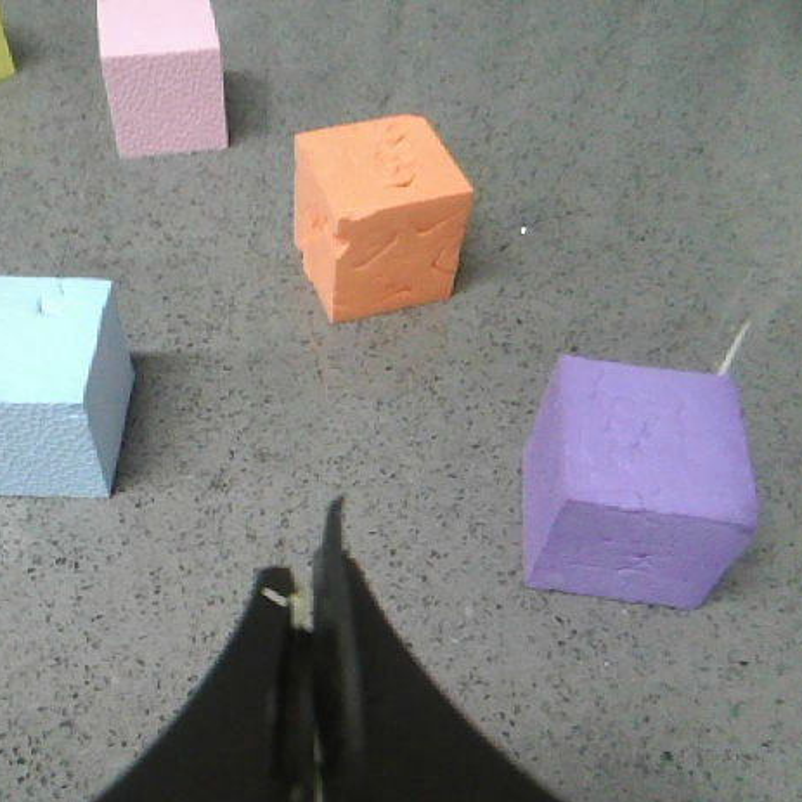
Q1. How far is the purple cube near (640, 498) in front of your fingers, counting only the gripper's forward direction?
A1. Close to 13.4 centimetres.

Q2. Should you shift left or right to be lined up with the purple cube near (640, 498)?
A2. Pretty sure it's right.

